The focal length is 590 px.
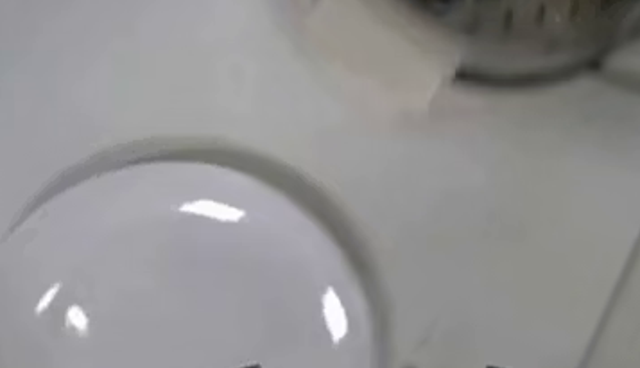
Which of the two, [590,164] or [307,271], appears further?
[590,164]

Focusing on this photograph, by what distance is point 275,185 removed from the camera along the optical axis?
0.50 meters

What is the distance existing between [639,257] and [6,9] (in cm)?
59.3

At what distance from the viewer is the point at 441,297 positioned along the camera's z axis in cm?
51.9

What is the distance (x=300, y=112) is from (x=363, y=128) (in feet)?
0.18

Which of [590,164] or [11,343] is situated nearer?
[11,343]

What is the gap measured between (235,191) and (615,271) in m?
0.37

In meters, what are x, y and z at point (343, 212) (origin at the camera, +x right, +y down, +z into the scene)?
(0.021, 0.026, 0.511)

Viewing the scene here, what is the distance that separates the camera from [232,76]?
1.653 feet

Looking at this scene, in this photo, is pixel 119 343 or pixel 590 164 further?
pixel 590 164

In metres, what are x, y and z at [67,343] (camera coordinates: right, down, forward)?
(-0.200, 0.127, 0.463)

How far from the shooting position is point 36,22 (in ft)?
1.58

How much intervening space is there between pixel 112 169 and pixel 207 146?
7.8 centimetres

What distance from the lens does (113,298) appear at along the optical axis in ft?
1.54

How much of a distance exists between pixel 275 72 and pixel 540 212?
0.896ft

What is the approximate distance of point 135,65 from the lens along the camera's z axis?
49.2 centimetres

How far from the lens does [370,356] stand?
505 millimetres

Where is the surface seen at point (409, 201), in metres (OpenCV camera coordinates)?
(0.080, 0.017, 0.520)

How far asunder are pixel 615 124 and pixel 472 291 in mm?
216

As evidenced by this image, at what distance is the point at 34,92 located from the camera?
0.48 metres

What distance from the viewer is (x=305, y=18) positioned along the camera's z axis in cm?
51.6
